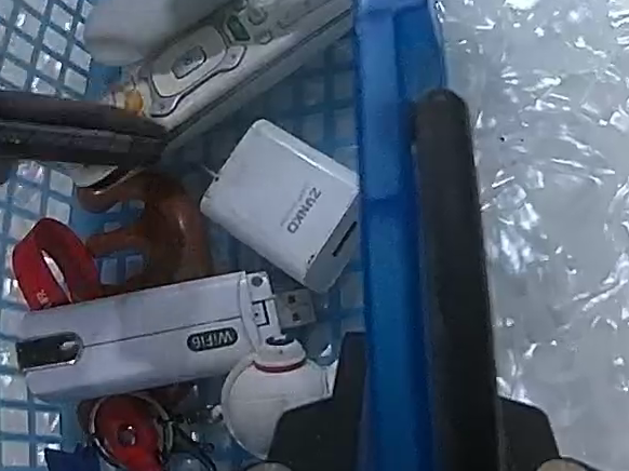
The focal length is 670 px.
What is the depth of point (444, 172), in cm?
7.1
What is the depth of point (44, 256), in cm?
18.8
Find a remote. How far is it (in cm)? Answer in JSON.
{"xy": [231, 61], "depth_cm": 21.7}
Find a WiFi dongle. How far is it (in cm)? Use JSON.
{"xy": [156, 341], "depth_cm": 17.8}
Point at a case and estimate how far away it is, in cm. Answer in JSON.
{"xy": [4, 120], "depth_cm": 12.8}
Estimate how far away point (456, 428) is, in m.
0.064
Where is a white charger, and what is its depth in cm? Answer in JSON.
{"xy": [285, 201], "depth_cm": 19.5}
